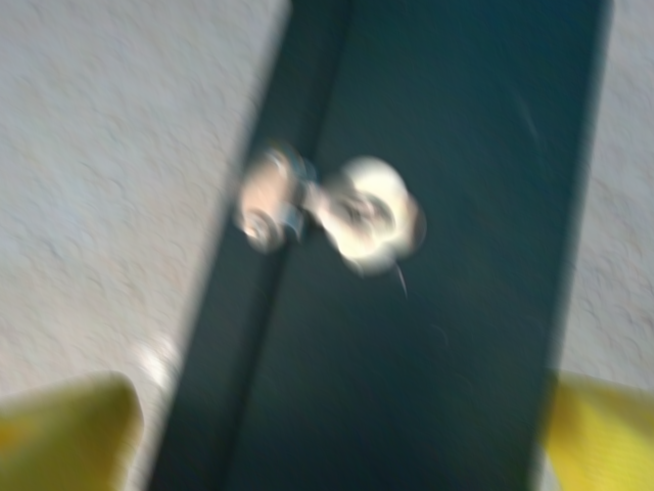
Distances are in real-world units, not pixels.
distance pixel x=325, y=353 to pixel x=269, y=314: 1.5 cm
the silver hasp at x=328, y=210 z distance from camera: 8.7 cm
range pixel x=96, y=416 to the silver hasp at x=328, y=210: 6.3 cm
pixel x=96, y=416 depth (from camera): 8.0 cm
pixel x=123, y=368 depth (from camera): 22.3 cm
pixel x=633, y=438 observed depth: 6.5 cm
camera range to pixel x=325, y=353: 8.3 cm
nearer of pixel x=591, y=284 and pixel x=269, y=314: pixel x=269, y=314
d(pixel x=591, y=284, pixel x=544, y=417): 14.9 cm
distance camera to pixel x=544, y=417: 7.5 cm
